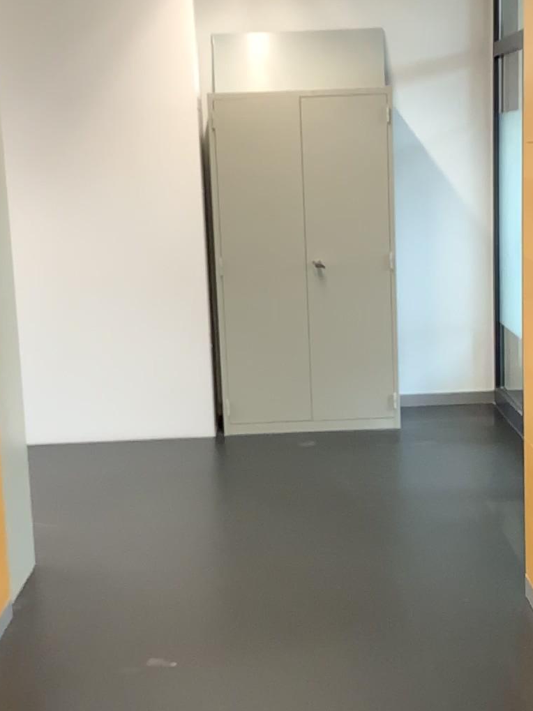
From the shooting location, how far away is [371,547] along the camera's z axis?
4482mm

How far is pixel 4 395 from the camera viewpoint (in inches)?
159

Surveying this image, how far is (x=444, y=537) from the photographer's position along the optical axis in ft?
15.0

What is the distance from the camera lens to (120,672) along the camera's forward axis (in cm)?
347

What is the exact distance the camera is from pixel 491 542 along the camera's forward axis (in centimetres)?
447

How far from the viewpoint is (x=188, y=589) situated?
4.13 metres
